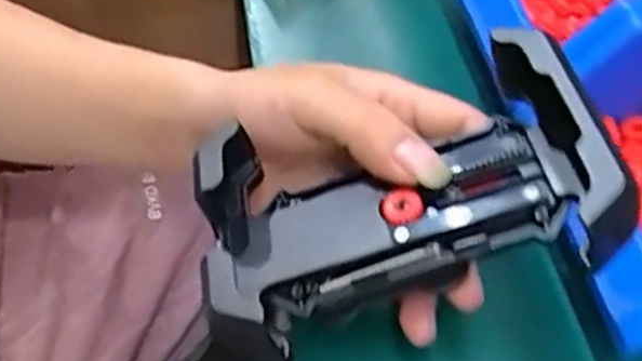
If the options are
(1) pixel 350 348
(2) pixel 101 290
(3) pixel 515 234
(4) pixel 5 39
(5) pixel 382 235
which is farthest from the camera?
(2) pixel 101 290

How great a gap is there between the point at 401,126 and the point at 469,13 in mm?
137

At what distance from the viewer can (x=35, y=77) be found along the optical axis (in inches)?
13.92

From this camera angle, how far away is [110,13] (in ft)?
1.72

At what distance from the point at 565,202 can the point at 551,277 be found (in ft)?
0.26

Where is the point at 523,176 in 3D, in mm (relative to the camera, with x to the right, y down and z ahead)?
(71, -1, 250)

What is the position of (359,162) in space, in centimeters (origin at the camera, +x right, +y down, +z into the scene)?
(1.4, -0.6, 26.1)

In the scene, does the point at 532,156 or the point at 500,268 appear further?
the point at 500,268

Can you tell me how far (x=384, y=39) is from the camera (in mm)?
419

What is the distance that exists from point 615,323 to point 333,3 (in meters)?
0.26

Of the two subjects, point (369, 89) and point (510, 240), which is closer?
point (510, 240)

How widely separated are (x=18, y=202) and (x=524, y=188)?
0.42 m

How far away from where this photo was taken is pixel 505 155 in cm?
25.6

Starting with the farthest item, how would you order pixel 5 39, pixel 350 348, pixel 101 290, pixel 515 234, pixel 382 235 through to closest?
pixel 101 290
pixel 5 39
pixel 350 348
pixel 382 235
pixel 515 234

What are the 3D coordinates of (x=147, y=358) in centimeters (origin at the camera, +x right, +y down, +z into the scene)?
(-13.3, 13.7, 55.5)

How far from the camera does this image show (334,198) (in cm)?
27.7

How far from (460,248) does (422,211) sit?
0.02 metres

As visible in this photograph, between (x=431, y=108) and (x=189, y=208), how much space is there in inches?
13.07

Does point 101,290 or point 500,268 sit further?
point 101,290

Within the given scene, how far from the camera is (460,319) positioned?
0.30 metres

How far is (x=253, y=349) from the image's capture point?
0.97 meters

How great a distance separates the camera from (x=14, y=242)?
1.724 ft

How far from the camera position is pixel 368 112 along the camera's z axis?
0.880ft
